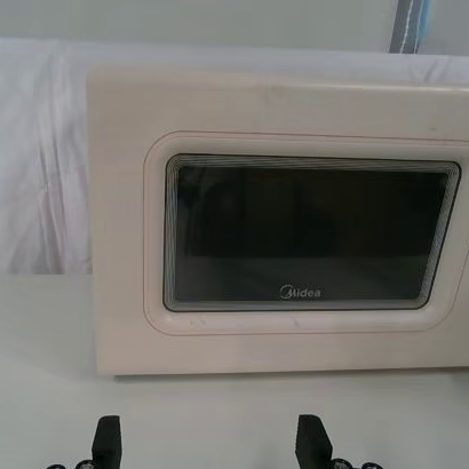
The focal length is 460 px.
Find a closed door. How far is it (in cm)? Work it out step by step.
Pixel: (311, 235)
Opposite edges: (163, 232), (442, 240)
Span in pixels = √((442 - 163)² + (240 - 232)²) = 279 px
Actual span ≈ 22.8 cm
Depth = focal length × actual span / span in pixels = 460 × 22.8 / 279 = 37.6 cm
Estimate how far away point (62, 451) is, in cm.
33.0
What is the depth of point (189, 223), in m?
0.34
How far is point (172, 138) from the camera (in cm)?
30.9
